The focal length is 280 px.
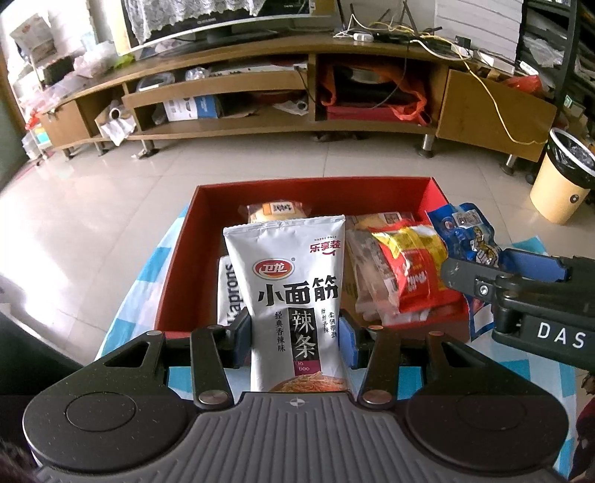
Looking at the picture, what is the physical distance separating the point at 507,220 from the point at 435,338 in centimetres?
86.1

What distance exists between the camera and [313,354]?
0.129m

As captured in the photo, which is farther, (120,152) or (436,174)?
(120,152)

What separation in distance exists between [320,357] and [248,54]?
32.90 inches

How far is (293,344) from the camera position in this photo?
0.132 metres

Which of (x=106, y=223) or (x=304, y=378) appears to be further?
(x=106, y=223)

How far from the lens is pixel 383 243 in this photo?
253 millimetres

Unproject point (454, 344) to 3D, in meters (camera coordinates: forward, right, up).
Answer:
(0.082, 0.055, -0.033)

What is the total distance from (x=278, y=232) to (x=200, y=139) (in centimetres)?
106.8

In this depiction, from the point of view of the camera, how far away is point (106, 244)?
728 millimetres

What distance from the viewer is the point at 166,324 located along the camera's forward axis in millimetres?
200

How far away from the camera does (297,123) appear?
2.731 feet

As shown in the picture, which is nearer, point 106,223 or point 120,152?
point 106,223

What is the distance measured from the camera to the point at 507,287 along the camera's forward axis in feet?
0.308

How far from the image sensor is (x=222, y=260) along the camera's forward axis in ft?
0.743

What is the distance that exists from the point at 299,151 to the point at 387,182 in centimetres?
68.4

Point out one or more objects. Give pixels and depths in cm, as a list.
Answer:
- TV cabinet (260, 88): 70.9 cm
- cloth-covered table (141, 282): 30.0 cm
- box (178, 260): 23.9 cm

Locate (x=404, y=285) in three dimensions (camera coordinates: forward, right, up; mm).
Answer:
(218, 89, -29)
